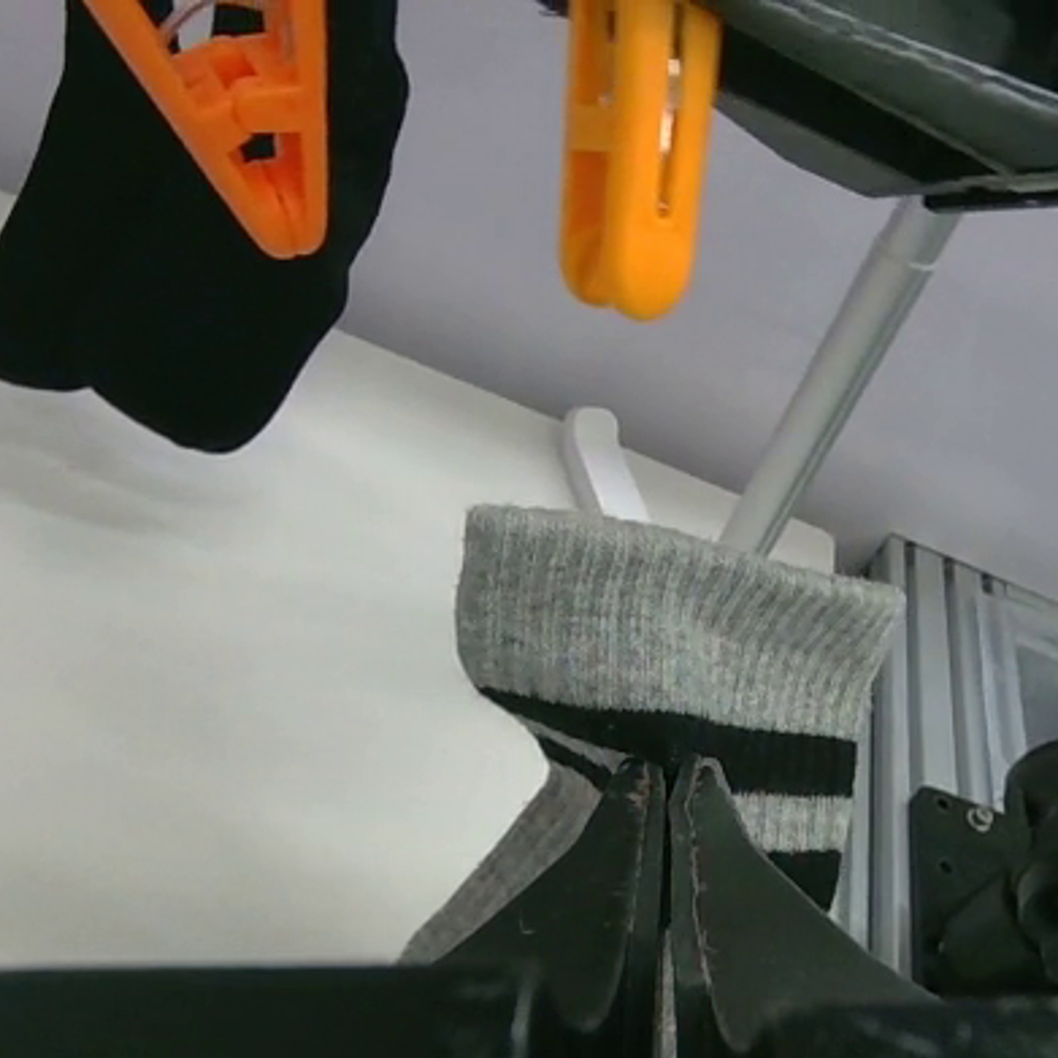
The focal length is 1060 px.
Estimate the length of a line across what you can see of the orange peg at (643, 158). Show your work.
True size ~ 2.0 cm
Edges: (566, 156), (704, 161)
Size in the image = sqrt((704 - 566)**2 + (161 - 156)**2) = 138 px
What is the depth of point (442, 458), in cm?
59.4
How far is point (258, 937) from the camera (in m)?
0.390
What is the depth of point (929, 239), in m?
0.360
